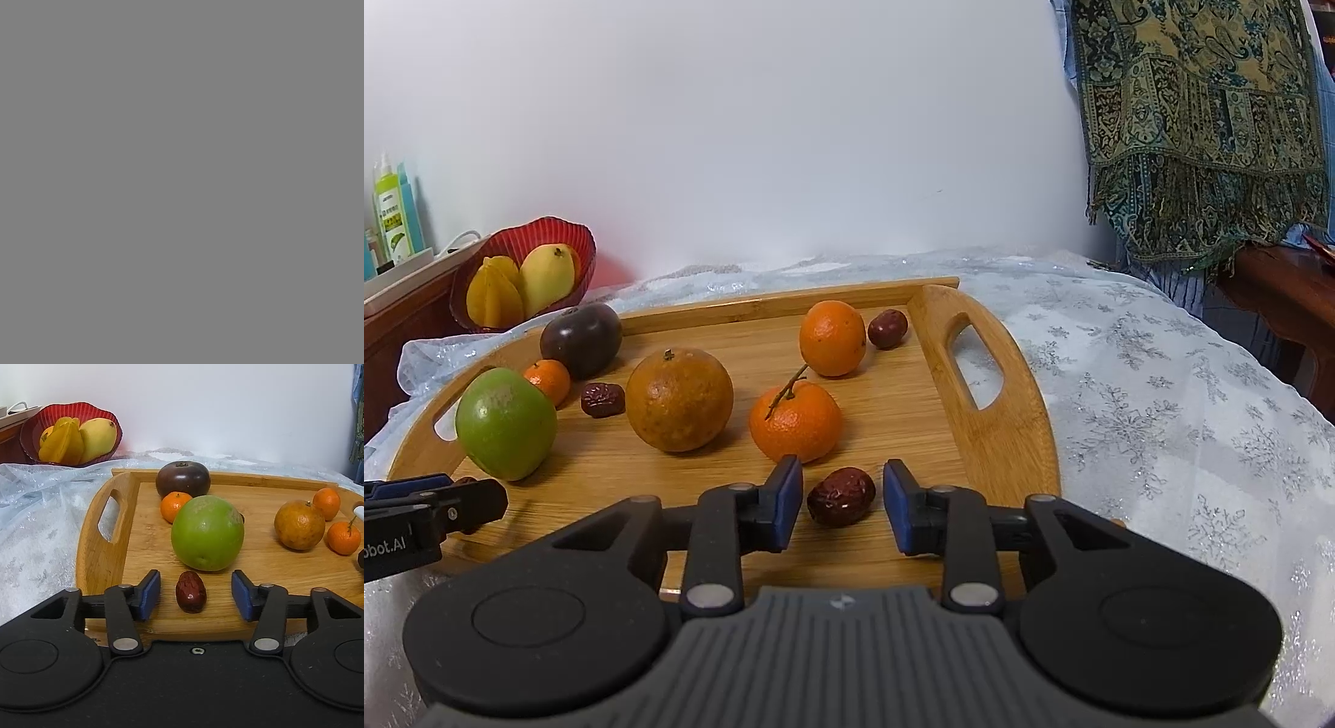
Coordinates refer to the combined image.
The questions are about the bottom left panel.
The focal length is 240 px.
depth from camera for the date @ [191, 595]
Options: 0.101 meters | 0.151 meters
0.151 meters
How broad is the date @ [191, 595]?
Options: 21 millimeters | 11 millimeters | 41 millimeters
21 millimeters
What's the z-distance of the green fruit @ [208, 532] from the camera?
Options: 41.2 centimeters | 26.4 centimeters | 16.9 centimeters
16.9 centimeters
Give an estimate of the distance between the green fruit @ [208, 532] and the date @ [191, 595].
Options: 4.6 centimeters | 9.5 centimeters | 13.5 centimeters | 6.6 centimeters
4.6 centimeters
